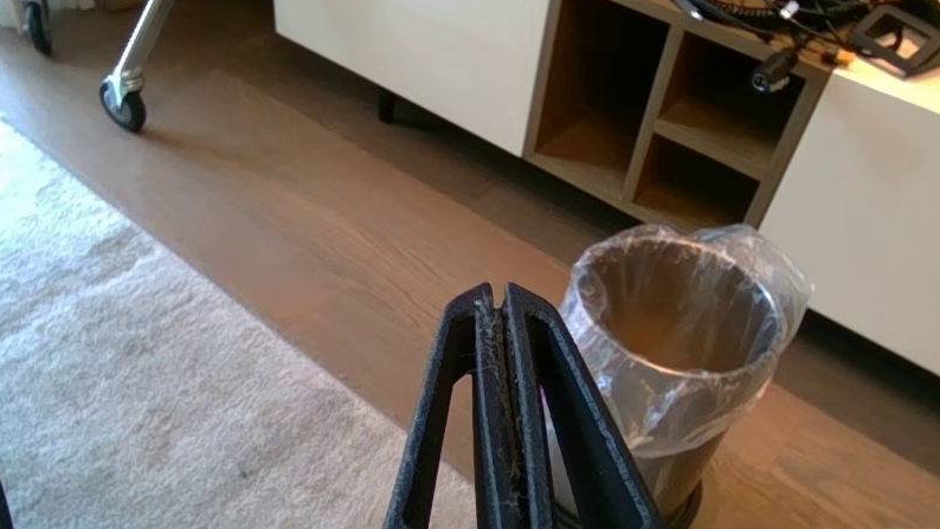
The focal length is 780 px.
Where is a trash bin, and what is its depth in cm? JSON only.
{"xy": [686, 301], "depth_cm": 83.0}
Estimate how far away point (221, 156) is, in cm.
139.9
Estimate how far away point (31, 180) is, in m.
1.31
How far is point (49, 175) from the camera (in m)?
1.32
